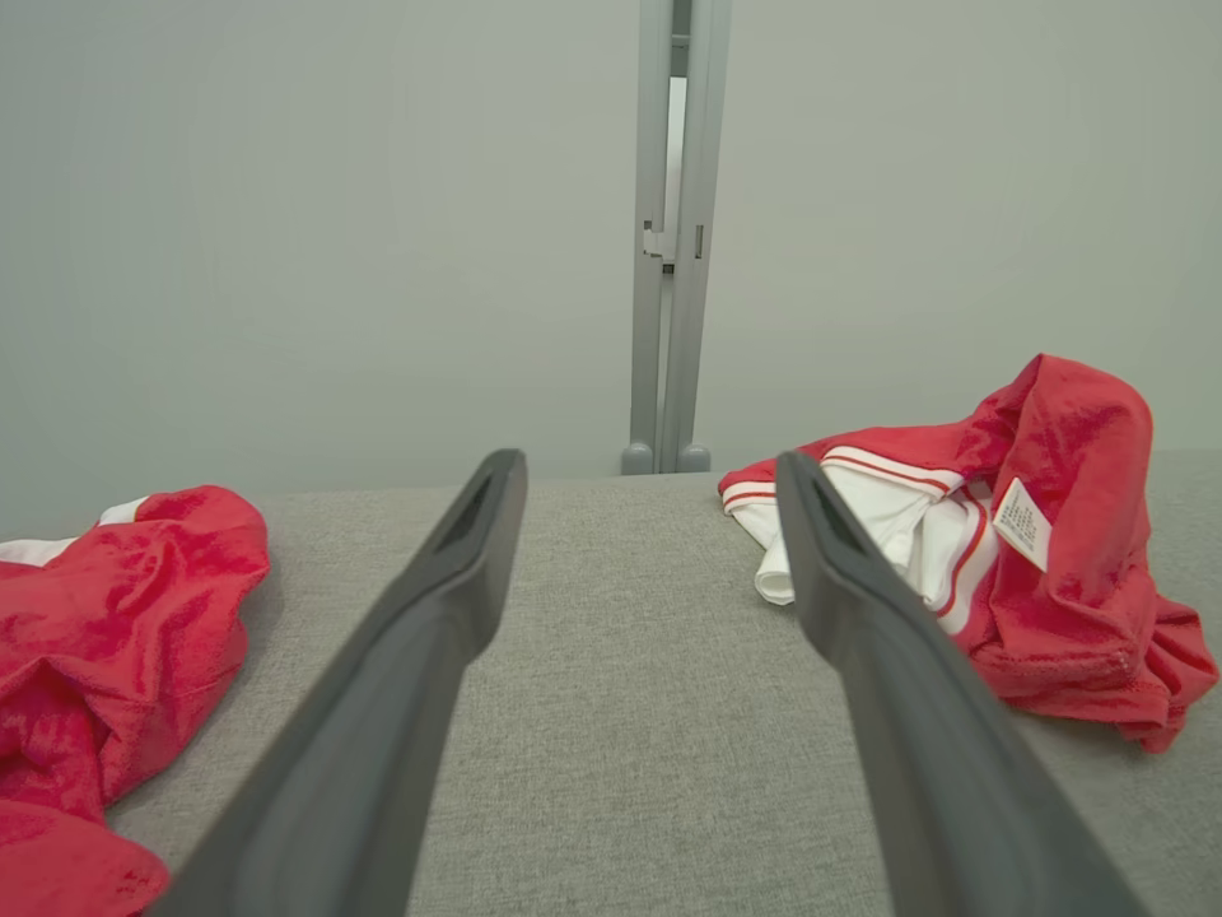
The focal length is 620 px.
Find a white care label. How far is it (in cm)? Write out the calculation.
Pixel: (1018, 520)
Edge pixels: (1003, 498), (1046, 561)
Span in the image = √((1046 − 1003)² + (561 − 498)²) = 76 px
Real span ≈ 3.2 cm
Depth = focal length × real span / span in the image = 620 × 3.2 / 76 = 26.1 cm
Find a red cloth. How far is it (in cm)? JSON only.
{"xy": [28, 683], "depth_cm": 19.3}
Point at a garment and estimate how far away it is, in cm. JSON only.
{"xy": [1081, 645], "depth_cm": 22.7}
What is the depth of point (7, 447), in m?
0.633
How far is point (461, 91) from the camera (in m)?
0.575
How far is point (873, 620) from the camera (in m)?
0.074
